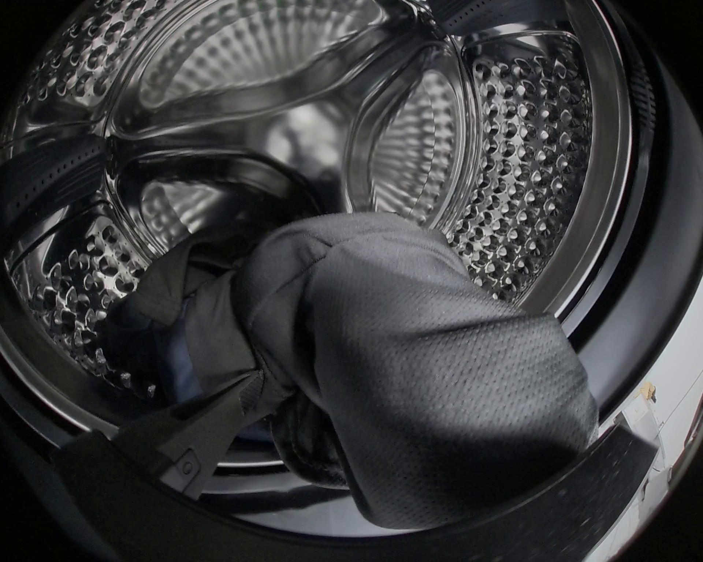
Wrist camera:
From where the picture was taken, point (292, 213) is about 0.207 m away.
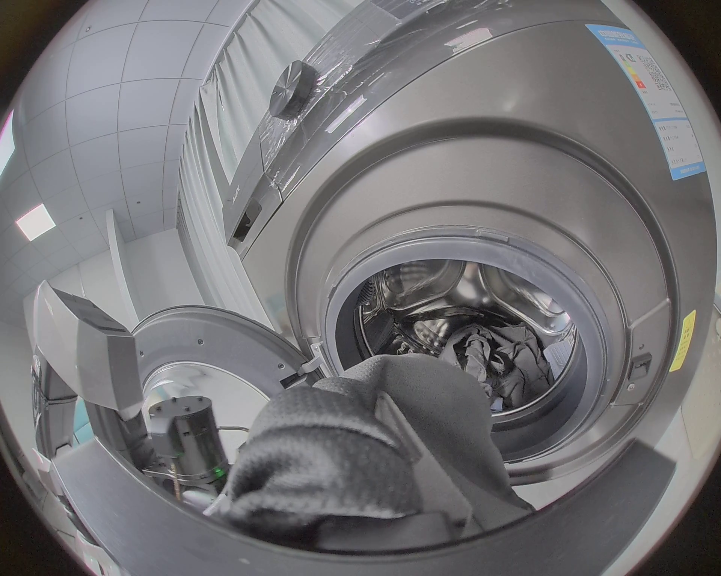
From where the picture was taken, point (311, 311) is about 0.270 m away.
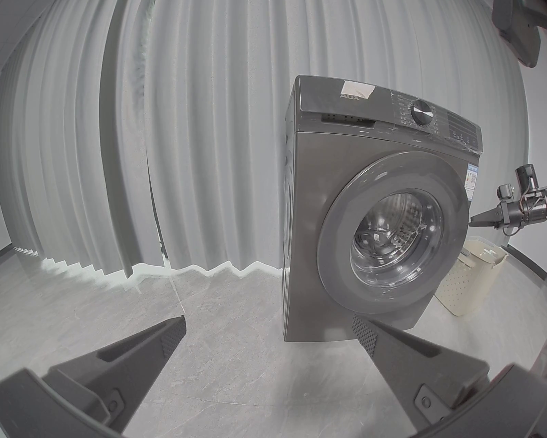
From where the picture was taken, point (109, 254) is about 0.792 m away.
